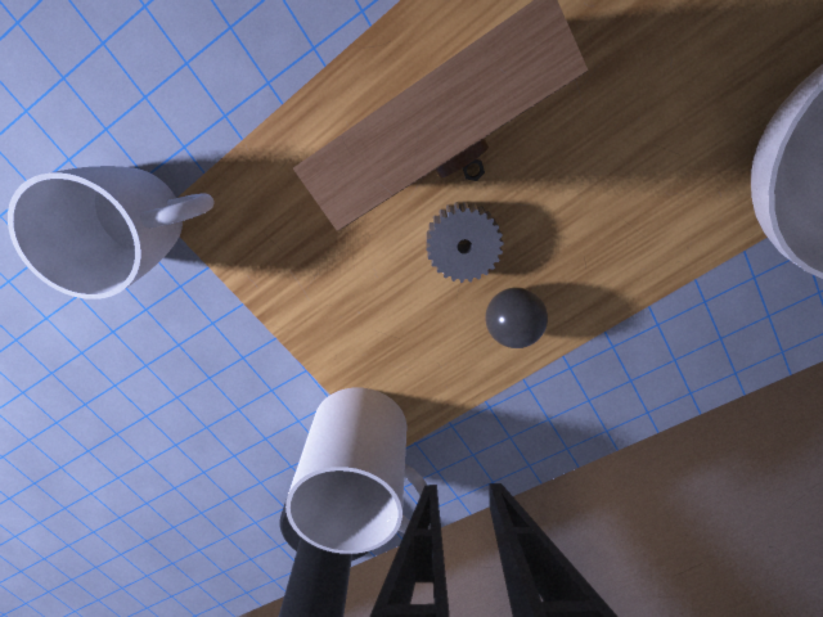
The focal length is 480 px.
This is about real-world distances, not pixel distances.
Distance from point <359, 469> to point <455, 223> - 16.9 centimeters
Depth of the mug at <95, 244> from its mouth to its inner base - 6.4 centimeters
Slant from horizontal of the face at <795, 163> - 0 deg
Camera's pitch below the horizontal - 66 deg
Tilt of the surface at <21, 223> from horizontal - 89 deg
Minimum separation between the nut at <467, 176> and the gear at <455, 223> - 1.5 centimeters
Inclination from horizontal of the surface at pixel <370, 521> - 90 deg
